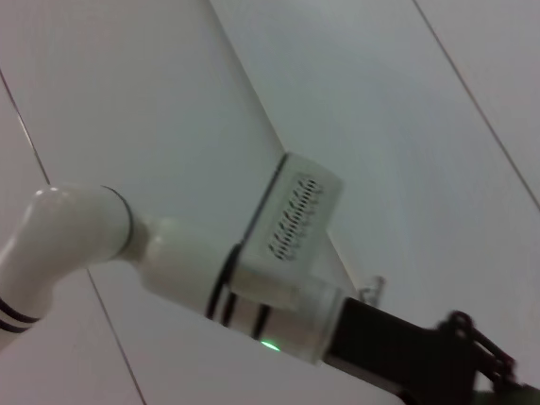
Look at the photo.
the spot at (355, 265) range from camera (mm) = 1006
distance from camera to the spot at (323, 11) (mm) = 871
the spot at (323, 270) depth estimate (mm) = 1015
